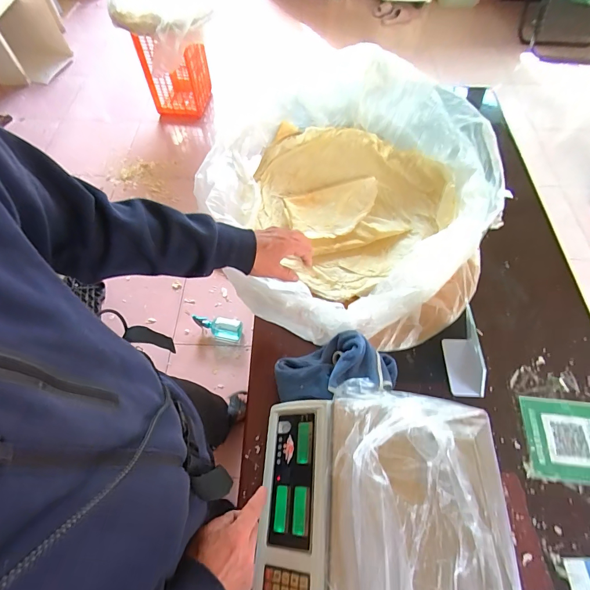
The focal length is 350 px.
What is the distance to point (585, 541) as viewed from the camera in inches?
20.75

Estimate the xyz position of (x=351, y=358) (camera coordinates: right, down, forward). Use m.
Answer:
(0.095, 0.106, 0.588)

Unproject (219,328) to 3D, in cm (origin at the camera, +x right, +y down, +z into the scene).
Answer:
(-32.7, 14.4, 151.9)

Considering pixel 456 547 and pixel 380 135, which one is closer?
pixel 456 547

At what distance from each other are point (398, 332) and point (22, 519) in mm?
596

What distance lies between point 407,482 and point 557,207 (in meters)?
1.859

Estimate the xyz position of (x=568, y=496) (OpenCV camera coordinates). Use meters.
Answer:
(0.432, 0.319, 0.555)

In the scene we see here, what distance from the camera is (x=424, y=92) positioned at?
800 millimetres

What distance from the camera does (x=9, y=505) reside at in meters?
0.164

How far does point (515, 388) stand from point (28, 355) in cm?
72.2

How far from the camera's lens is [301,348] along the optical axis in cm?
67.2

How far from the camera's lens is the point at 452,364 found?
67.8cm

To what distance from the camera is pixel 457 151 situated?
2.610 ft

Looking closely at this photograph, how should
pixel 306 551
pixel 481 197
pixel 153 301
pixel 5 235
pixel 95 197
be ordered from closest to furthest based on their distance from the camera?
pixel 5 235 → pixel 95 197 → pixel 306 551 → pixel 481 197 → pixel 153 301

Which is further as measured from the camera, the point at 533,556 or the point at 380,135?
the point at 380,135

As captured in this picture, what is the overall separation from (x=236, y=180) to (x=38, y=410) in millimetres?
709

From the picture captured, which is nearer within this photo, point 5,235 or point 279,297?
point 5,235

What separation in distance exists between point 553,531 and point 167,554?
0.569 metres

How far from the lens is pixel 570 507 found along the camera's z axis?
1.800 feet

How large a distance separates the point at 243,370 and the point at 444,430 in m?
1.065

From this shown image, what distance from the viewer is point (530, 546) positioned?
52.8cm

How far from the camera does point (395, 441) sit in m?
0.487

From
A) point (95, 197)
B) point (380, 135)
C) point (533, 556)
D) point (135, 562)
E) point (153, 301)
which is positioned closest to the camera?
point (135, 562)
